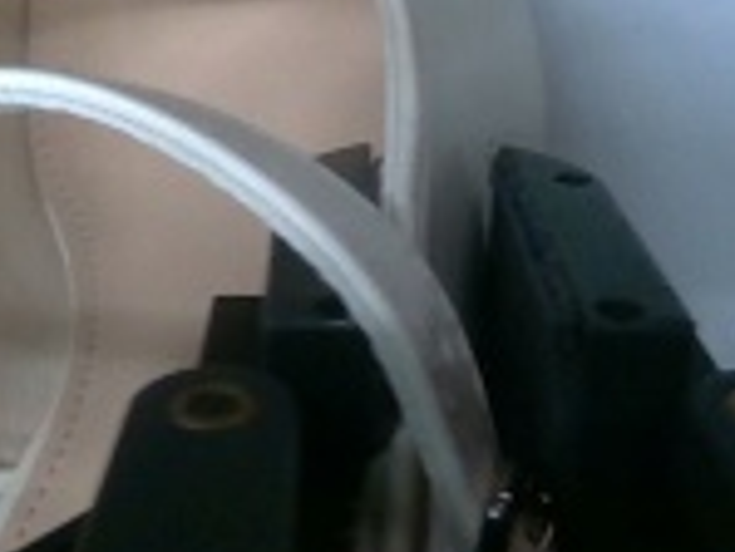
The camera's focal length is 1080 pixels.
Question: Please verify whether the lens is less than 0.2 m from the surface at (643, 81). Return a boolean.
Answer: True

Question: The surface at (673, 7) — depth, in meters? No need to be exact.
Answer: That's 0.14 m.

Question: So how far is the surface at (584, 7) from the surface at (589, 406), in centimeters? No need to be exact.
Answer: Somewhere around 8 cm.

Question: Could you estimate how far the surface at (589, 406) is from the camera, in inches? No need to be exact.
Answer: Close to 3 in.

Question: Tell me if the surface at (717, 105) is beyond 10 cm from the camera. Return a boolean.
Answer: True

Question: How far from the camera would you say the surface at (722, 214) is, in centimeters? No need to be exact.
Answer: 13 cm, roughly.

